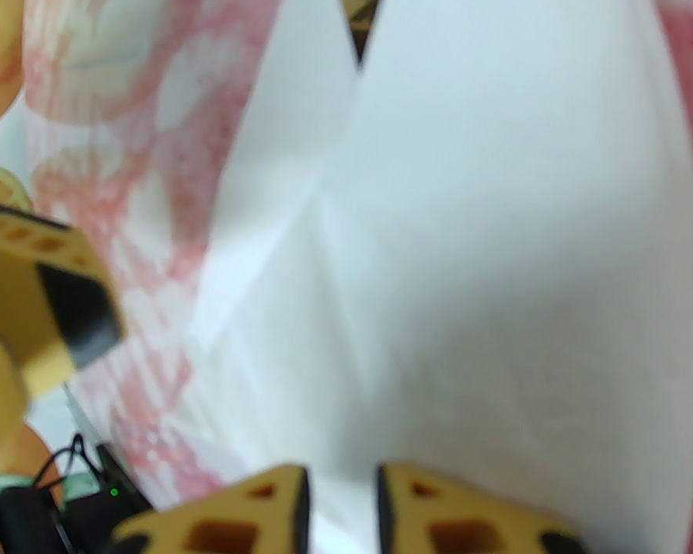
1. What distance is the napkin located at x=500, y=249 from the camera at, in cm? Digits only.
7.7
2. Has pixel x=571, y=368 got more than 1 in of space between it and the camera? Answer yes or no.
yes
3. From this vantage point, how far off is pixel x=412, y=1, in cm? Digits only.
7.9
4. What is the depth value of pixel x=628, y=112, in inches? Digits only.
2.2
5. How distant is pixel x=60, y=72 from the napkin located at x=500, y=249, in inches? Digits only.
14.1
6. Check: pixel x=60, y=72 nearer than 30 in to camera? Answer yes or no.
yes
